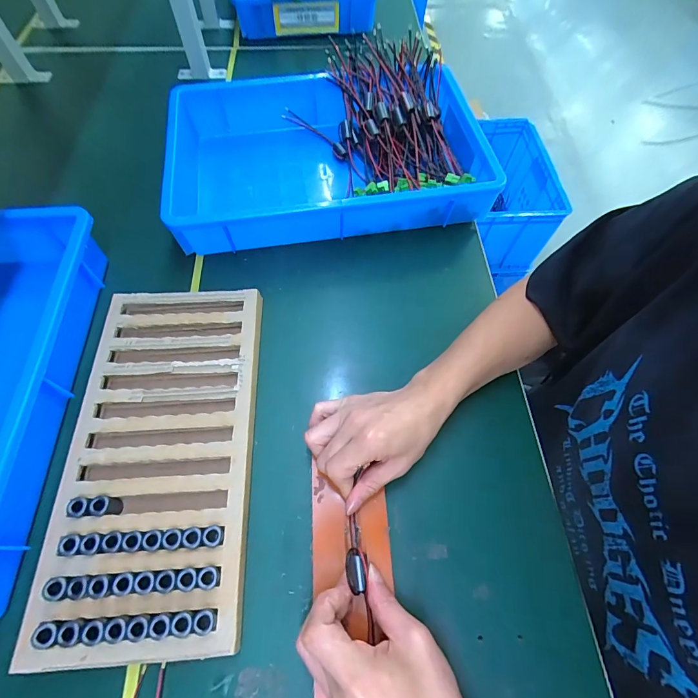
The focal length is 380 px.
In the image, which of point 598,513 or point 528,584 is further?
point 528,584

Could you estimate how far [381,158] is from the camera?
22.25 inches

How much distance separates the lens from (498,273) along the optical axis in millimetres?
1099

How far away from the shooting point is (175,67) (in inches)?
25.85

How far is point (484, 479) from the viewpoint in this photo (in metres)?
0.399

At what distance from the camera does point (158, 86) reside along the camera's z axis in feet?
1.982

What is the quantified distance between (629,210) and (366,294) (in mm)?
282

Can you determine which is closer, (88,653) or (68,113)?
(88,653)

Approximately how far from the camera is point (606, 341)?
319 millimetres

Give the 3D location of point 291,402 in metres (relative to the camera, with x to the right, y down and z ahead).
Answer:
(-0.065, 0.061, 0.424)

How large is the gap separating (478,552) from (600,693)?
0.433 ft

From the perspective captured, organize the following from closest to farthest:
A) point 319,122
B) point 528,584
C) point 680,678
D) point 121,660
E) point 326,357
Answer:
point 680,678 → point 121,660 → point 528,584 → point 326,357 → point 319,122

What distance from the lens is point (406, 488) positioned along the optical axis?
1.248 ft

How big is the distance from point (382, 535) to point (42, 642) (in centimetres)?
28.2

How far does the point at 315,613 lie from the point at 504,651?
0.586 feet

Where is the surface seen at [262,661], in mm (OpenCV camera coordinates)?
(-73, 265, 320)

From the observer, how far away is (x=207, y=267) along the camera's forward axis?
0.503 meters

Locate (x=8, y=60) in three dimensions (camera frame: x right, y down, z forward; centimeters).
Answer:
(-56.0, -47.4, 62.0)

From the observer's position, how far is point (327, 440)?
36.8 centimetres

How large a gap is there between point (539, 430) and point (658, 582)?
0.657ft

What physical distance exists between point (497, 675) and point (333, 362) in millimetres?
324

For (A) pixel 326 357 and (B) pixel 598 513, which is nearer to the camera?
(B) pixel 598 513

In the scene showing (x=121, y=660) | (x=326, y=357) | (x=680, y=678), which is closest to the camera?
(x=680, y=678)
